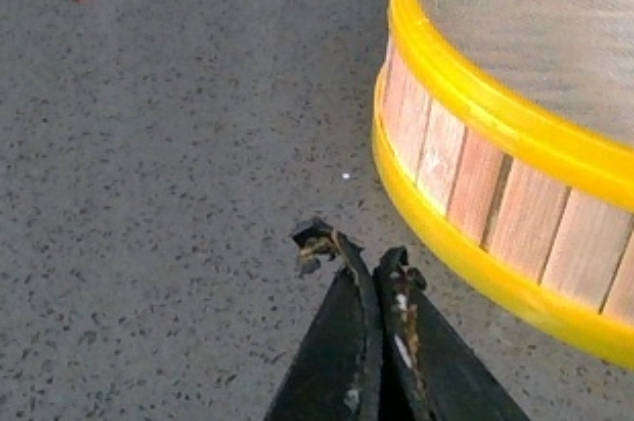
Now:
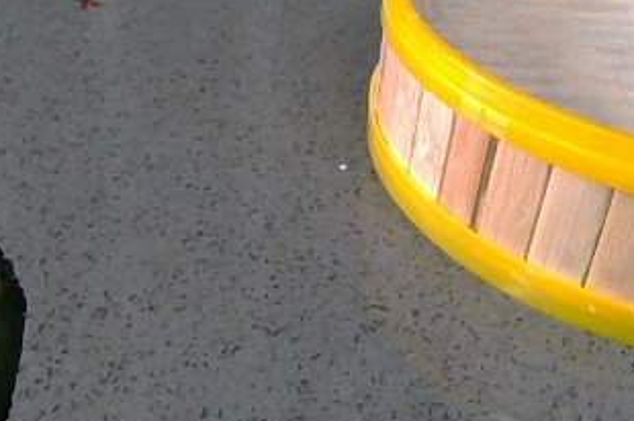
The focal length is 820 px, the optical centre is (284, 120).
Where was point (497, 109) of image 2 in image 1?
[511, 124]
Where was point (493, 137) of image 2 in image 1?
[507, 155]
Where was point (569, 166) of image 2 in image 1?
[588, 189]
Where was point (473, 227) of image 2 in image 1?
[484, 247]
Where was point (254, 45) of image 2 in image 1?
[254, 42]
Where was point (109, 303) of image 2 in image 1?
[97, 326]
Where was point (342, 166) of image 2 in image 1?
[345, 175]
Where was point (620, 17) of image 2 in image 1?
out of view
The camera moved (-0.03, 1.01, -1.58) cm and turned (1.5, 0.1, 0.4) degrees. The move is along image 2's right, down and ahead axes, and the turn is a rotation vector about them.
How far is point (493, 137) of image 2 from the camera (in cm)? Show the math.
In image 1: (507, 155)
Lens distortion: small
With the camera's turn undone = (507, 155) rotated by (-1.5, -0.1, -0.4) degrees = (506, 175)
Parallax in y = 175 - 137 = 38 px
Pixels from centre = 175 - 120 = 55 px
Depth = (focal length · move down - pixels from centre · move ahead) / parallax = (820 · 1.01 - 55 · (-1.58)) / 38 = (828.2 - (-86.9)) / 38 = 915.1 / 38 = 24.1 cm
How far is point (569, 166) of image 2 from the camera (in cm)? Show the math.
In image 1: (588, 189)
Lens distortion: small
With the camera's turn undone = (588, 189) rotated by (-1.5, -0.1, -0.4) degrees = (588, 208)
Parallax in y = 208 - 166 = 42 px
Pixels from centre = 208 - 120 = 88 px
Depth = (focal length · move down - pixels from centre · move ahead) / parallax = (820 · 1.01 - 88 · (-1.58)) / 42 = (828.2 - (-139.04)) / 42 = 967.24 / 42 = 23.0 cm
